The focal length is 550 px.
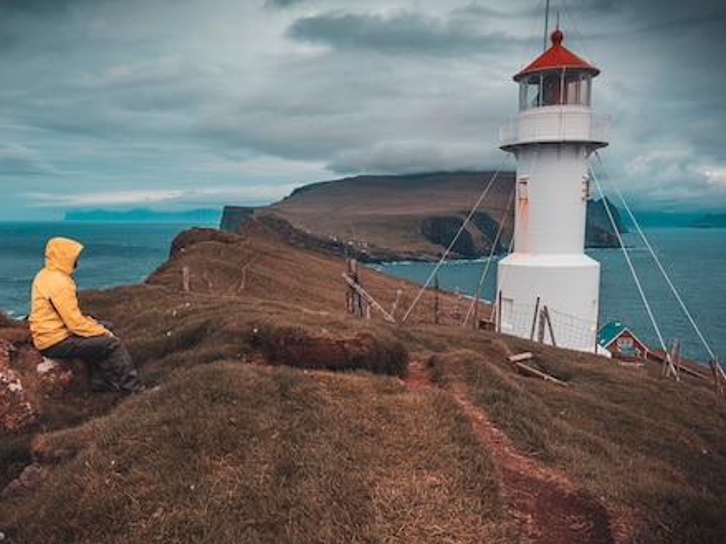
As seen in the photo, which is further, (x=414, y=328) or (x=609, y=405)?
(x=414, y=328)

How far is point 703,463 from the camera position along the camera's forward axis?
12806 millimetres

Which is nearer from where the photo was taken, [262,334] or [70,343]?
[70,343]

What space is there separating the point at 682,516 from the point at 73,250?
429 inches

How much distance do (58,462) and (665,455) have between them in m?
12.1

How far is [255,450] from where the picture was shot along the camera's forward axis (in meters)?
7.65

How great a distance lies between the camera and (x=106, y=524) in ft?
20.6

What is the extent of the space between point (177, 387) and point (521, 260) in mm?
23691

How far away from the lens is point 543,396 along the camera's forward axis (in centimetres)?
1485

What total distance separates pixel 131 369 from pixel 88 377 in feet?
3.46

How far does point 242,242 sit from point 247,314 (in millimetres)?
50178

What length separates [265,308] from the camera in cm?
1840

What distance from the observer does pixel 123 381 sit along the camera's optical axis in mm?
10900

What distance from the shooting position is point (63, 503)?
6.60 metres

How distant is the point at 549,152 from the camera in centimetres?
2926

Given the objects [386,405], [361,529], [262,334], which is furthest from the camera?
[262,334]

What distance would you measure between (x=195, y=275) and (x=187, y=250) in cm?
1279

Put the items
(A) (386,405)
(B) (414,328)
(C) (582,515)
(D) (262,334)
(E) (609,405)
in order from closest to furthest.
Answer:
(C) (582,515), (A) (386,405), (D) (262,334), (E) (609,405), (B) (414,328)

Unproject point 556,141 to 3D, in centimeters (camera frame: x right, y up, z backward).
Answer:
(939, 637, -2858)

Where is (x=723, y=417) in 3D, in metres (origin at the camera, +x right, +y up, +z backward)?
(10.82, -4.44, -17.89)

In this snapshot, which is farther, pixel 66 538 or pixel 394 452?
pixel 394 452

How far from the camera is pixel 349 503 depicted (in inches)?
258

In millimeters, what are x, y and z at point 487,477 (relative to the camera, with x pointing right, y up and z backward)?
(1635, -2748, -7545)
